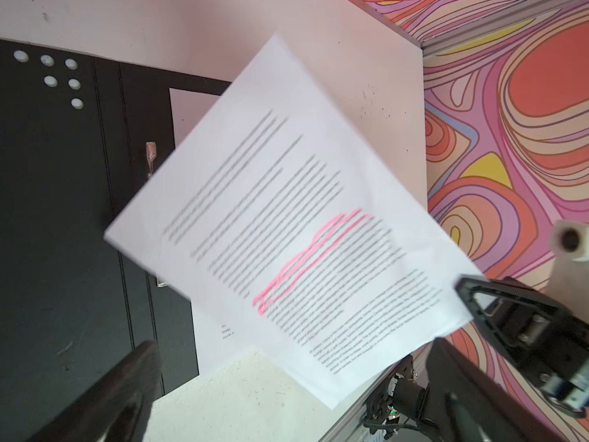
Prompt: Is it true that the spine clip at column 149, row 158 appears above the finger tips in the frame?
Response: Yes.

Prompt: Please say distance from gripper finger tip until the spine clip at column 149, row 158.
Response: I estimate 23.8 centimeters.

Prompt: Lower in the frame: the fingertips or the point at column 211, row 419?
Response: In the frame, the point at column 211, row 419 appears lower than the fingertips.

